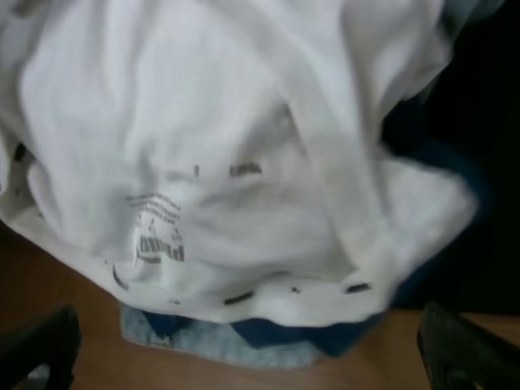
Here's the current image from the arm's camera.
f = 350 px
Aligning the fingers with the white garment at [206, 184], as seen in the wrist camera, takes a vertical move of 1.9 centimetres up.
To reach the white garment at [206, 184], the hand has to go left.
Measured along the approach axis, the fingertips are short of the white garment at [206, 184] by 4.9 centimetres.
